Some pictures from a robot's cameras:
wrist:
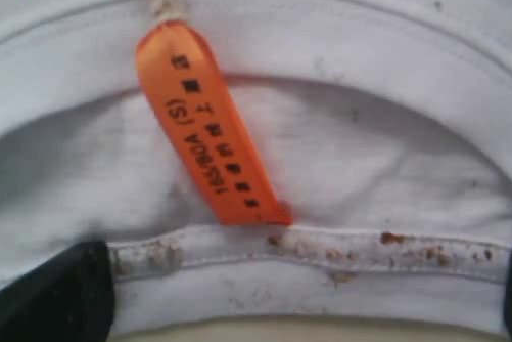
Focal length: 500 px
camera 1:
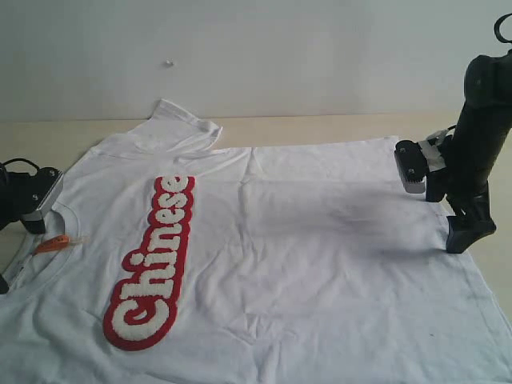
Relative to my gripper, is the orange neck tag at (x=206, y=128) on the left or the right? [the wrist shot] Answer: Left
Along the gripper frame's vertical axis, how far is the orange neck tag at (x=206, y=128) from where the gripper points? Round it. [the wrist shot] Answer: Up by 4cm
